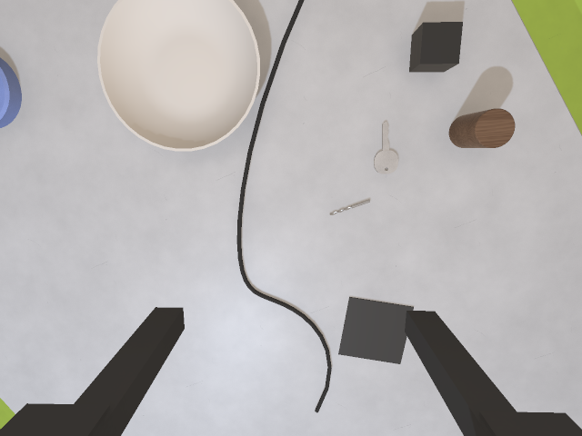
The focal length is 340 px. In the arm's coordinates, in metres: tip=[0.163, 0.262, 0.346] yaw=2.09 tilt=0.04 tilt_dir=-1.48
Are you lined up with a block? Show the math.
Block: at (436, 46)
Where the gripper would land: (304, 206)
Error right in the picture ≈ 0.130 m
Error up in the picture ≈ 0.170 m
Picture right, in the arm's axes = (cos(yaw), sin(yaw)) = (cos(2.09), sin(2.09)) = (-0.496, 0.868)
Picture up, in the arm's axes = (-sin(yaw), cos(yaw)) = (-0.868, -0.496)
Move = error right * picture right + error up * picture up = 0.130 * (-0.496, 0.868) + 0.170 * (-0.868, -0.496) = (-0.212, 0.029) m
Target = tip + move = (0.163, 0.262) + (-0.212, 0.029) = (-0.049, 0.291) m
Length of the move = sqrt((-0.212)^2 + 0.029^2) = 0.214 m
Lined up (within 0.02 m)? 0.214 >= 0.02, so no
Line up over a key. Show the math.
Key: at (386, 154)
Where the gripper would land: (304, 206)
Error right in the picture ≈ 0.095 m
Error up in the picture ≈ 0.063 m
Picture right, in the arm's axes = (cos(yaw), sin(yaw)) = (cos(2.09), sin(2.09)) = (-0.496, 0.868)
Picture up, in the arm's axes = (-sin(yaw), cos(yaw)) = (-0.868, -0.496)
Move = error right * picture right + error up * picture up = 0.095 * (-0.496, 0.868) + 0.063 * (-0.868, -0.496) = (-0.102, 0.051) m
Target = tip + move = (0.163, 0.262) + (-0.102, 0.051) = (0.061, 0.313) m
Length of the move = sqrt((-0.102)^2 + 0.051^2) = 0.114 m
Already lined up (within 0.02 m)? 0.114 >= 0.02, so no
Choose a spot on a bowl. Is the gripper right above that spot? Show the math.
Bowl: at (179, 70)
Where the gripper would land: (304, 206)
Error right in the picture ≈ -0.146 m
Error up in the picture ≈ 0.156 m
Picture right, in the arm's axes = (cos(yaw), sin(yaw)) = (cos(2.09), sin(2.09)) = (-0.496, 0.868)
Picture up, in the arm's axes = (-sin(yaw), cos(yaw)) = (-0.868, -0.496)
Move = error right * picture right + error up * picture up = -0.146 * (-0.496, 0.868) + 0.156 * (-0.868, -0.496) = (-0.063, -0.204) m
Target = tip + move = (0.163, 0.262) + (-0.063, -0.204) = (0.100, 0.058) m
Length of the move = sqrt((-0.063)^2 + (-0.204)^2) = 0.214 m
Lined up (within 0.02 m)? 0.214 >= 0.02, so no
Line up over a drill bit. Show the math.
Drill bit: at (352, 206)
Where the gripper would land: (304, 206)
Error right in the picture ≈ 0.058 m
Error up in the picture ≈ 0.001 m
Picture right, in the arm's axes = (cos(yaw), sin(yaw)) = (cos(2.09), sin(2.09)) = (-0.496, 0.868)
Picture up, in the arm's axes = (-sin(yaw), cos(yaw)) = (-0.868, -0.496)
Move = error right * picture right + error up * picture up = 0.058 * (-0.496, 0.868) + 0.001 * (-0.868, -0.496) = (-0.030, 0.050) m
Target = tip + move = (0.163, 0.262) + (-0.030, 0.050) = (0.133, 0.312) m
Length of the move = sqrt((-0.030)^2 + 0.050^2) = 0.058 m
Already lined up (within 0.02 m)? 0.058 >= 0.02, so no
